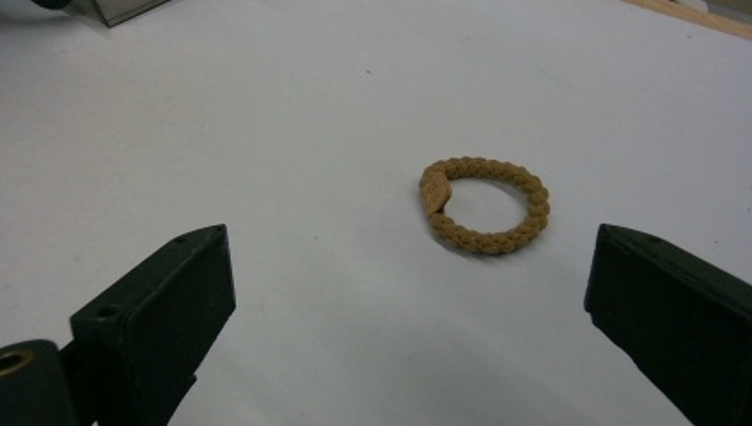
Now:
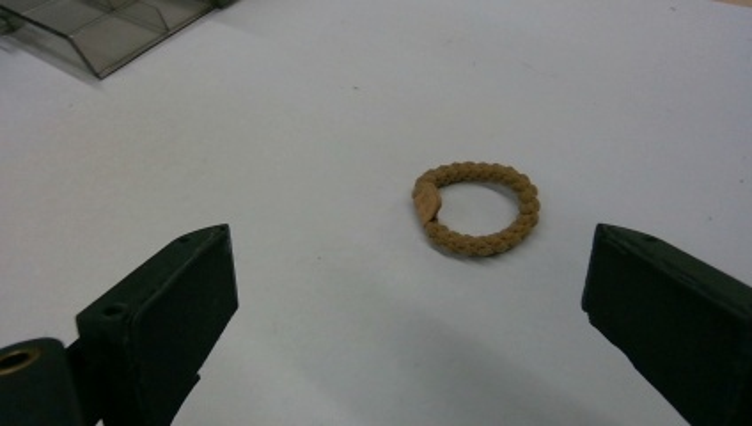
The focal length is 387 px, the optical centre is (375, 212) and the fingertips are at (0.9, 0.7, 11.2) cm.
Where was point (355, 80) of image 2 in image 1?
[369, 64]
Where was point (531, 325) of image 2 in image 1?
[532, 329]
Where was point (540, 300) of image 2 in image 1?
[542, 305]
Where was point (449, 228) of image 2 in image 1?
[455, 221]
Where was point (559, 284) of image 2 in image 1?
[563, 291]
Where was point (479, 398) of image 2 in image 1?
[473, 401]
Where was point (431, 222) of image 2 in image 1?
[437, 214]
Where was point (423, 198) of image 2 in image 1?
[431, 187]
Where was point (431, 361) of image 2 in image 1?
[426, 358]
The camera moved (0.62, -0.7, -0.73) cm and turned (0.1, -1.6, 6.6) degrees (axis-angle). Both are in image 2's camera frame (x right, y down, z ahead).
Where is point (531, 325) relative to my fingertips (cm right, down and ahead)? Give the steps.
Match in image 1: (532, 329)
Lens distortion: small
Corrected for the turn = (532, 329) rotated by (-0.1, 1.6, -6.6) degrees = (557, 311)
Shift in x = 557 - 531 = 26 px
Pixels from centre = 557 - 375 = 182 px
Depth = (focal length × move right - pixels from centre × move ahead) / shift = (387 × 0.62 - 182 × (-0.73)) / 26 = (239.94 - (-132.86)) / 26 = 372.8 / 26 = 14.3 cm
Right of the camera = (x - centre x) × depth / focal length = (531 - 375) × 14.3 / 387 = 5.8 cm
Down from the camera = (y - centre y) × depth / focal length = (325 - 212) × 14.3 / 387 = 4.2 cm
Offset = (right, down, depth) - fingertips = (5.8, 4.2, 14.3) - (0.9, 0.7, 11.2) = (4.9, 3.5, 3.1) cm
Would the fingertips close on that exact spot? no
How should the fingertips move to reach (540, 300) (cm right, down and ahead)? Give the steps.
Match in image 1: (542, 305)
Lens distortion: small
Corrected for the turn = (542, 305) rotated by (-0.1, 1.6, -6.6) degrees = (565, 286)
Shift in x = 565 - 540 = 25 px
Pixels from centre = 565 - 375 = 190 px
Depth = (focal length × move right - pixels from centre × move ahead) / shift = (387 × 0.62 - 190 × (-0.73)) / 25 = (239.94 - (-138.7)) / 25 = 378.64 / 25 = 15.1 cm
Right of the camera = (x - centre x) × depth / focal length = (540 - 375) × 15.1 / 387 = 6.4 cm
Down from the camera = (y - centre y) × depth / focal length = (300 - 212) × 15.1 / 387 = 3.4 cm
Offset = (right, down, depth) - fingertips = (6.4, 3.4, 15.1) - (0.9, 0.7, 11.2) = (5.5, 2.7, 3.9) cm
Would the fingertips close on that exact spot? no
